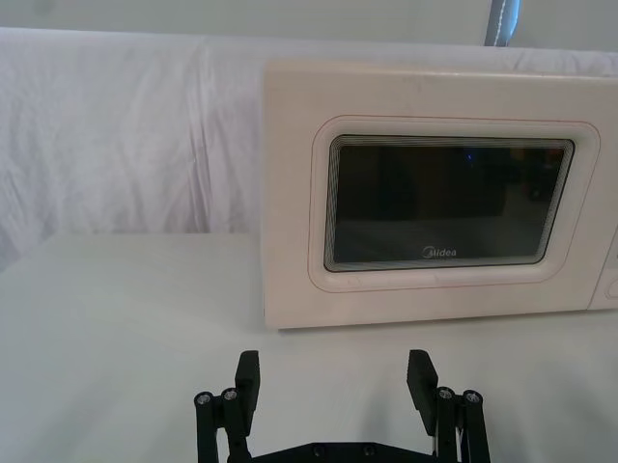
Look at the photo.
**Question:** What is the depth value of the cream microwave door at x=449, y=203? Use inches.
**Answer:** Maybe 13.7 in.

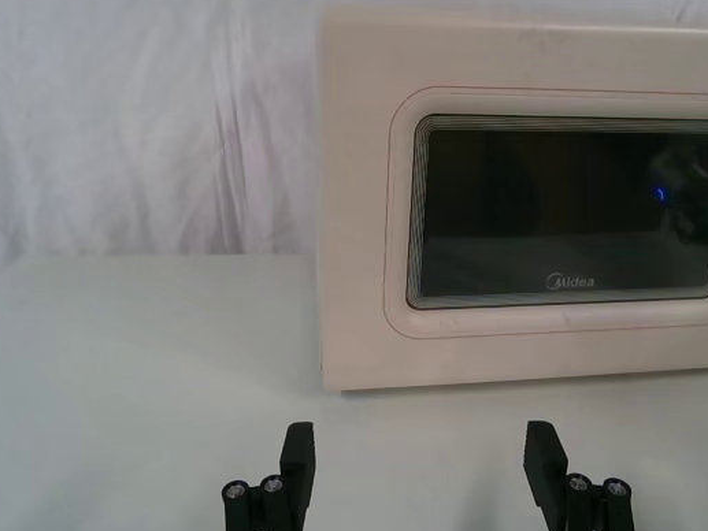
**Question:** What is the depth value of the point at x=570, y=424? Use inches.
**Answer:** Maybe 14.0 in.

